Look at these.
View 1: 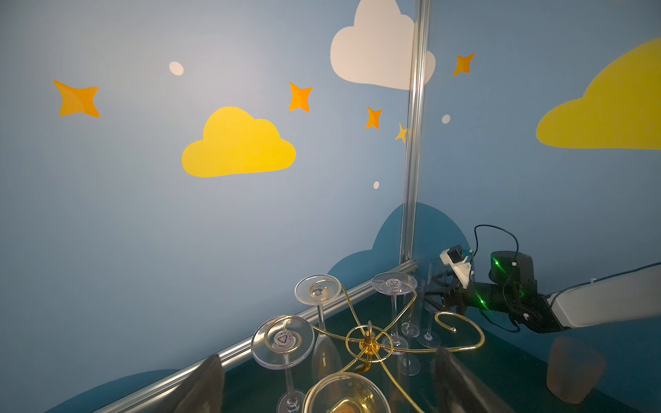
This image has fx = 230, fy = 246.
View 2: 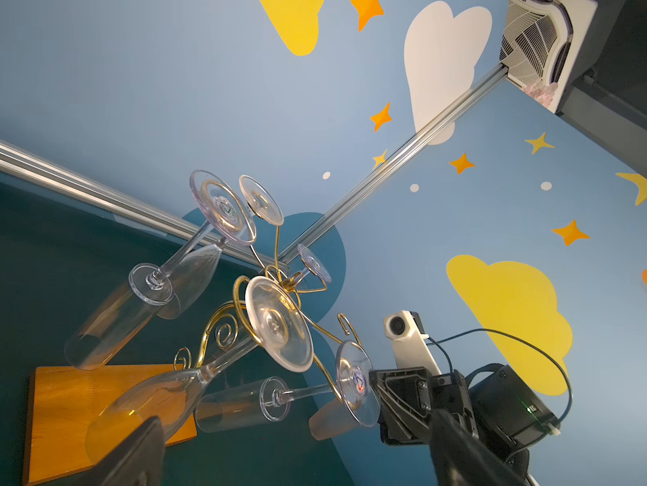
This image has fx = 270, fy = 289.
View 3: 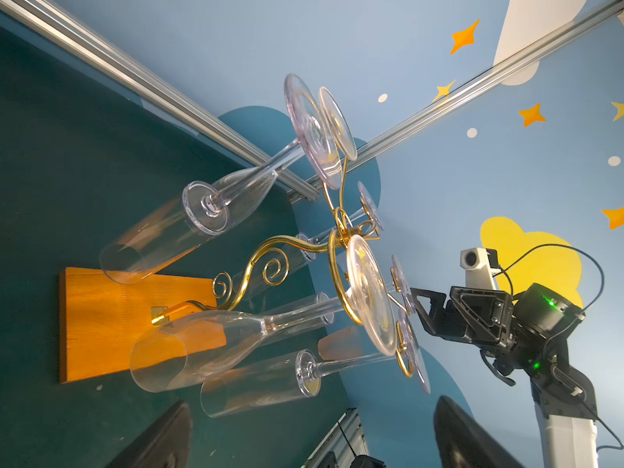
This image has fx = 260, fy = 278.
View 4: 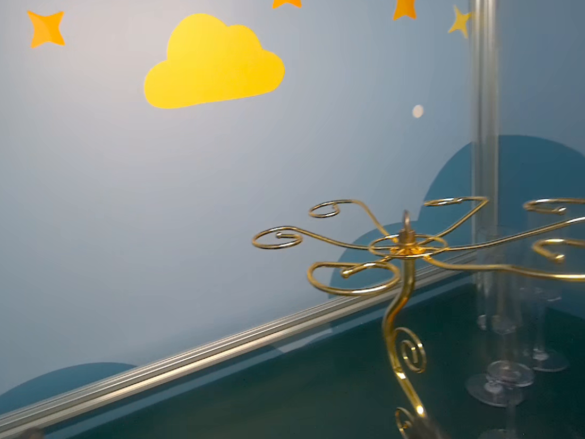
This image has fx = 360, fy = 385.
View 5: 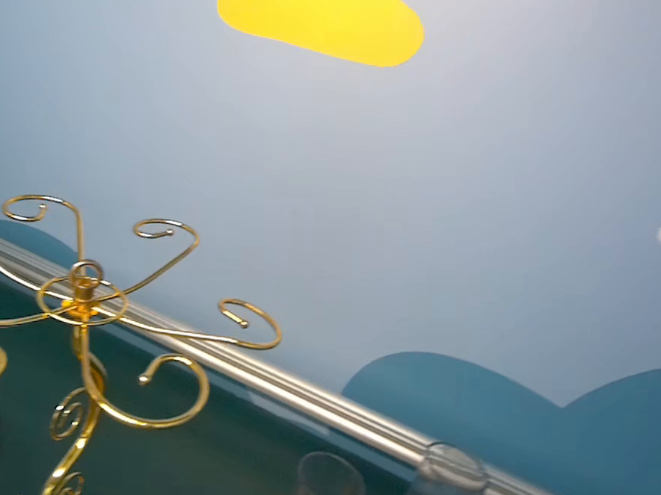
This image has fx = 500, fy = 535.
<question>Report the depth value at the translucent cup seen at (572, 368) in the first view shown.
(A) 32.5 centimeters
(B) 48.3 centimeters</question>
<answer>(B) 48.3 centimeters</answer>
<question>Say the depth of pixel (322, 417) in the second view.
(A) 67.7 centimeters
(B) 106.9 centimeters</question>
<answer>(A) 67.7 centimeters</answer>
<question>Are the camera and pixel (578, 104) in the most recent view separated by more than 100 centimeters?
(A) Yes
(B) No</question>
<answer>(B) No</answer>
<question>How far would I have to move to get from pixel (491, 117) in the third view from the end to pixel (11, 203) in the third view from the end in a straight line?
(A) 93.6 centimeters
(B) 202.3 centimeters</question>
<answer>(A) 93.6 centimeters</answer>
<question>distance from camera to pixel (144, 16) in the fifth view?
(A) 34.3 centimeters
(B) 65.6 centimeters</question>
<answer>(B) 65.6 centimeters</answer>
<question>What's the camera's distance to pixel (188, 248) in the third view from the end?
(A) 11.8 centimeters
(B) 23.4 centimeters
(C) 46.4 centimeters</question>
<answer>(B) 23.4 centimeters</answer>
